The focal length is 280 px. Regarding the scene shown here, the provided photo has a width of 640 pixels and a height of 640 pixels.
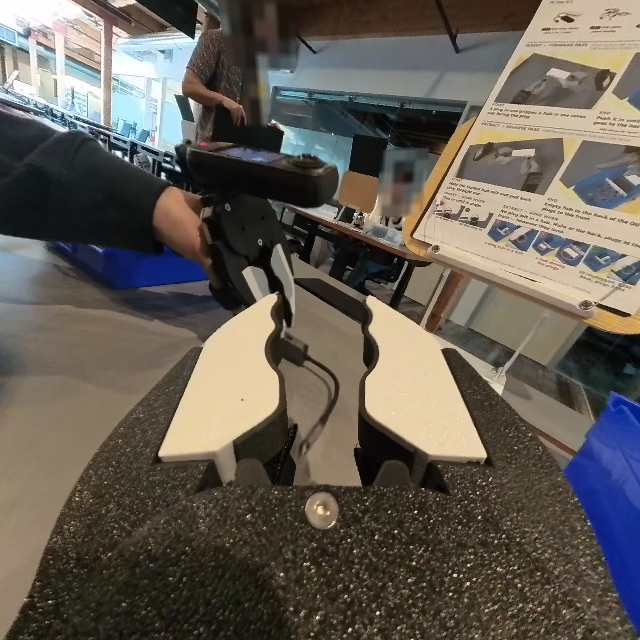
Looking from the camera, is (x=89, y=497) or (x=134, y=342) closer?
(x=89, y=497)

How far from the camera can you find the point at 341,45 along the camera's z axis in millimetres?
4185

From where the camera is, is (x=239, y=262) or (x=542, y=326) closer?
(x=239, y=262)

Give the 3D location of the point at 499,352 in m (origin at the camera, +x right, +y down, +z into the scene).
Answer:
(2.022, 0.375, 3.069)

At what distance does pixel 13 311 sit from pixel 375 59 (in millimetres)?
5250

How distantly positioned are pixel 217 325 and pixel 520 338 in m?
3.849

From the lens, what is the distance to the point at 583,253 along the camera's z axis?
342 mm

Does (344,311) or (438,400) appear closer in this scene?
(438,400)

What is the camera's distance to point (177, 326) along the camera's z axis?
1.042ft

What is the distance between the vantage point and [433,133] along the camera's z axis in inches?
146.18

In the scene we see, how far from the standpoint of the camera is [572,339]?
2.896 m

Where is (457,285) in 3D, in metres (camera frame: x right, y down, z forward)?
(1.170, -0.289, 2.333)

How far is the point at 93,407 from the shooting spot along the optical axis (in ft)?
0.645

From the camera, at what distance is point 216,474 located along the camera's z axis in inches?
2.45

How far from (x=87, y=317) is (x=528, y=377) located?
326.5 centimetres

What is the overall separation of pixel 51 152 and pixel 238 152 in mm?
141

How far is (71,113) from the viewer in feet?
16.254
